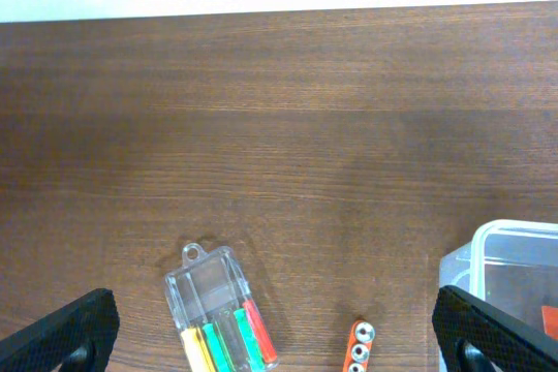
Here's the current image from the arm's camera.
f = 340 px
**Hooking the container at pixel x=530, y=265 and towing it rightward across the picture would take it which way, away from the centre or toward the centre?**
away from the centre

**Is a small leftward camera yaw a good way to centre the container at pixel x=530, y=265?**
no

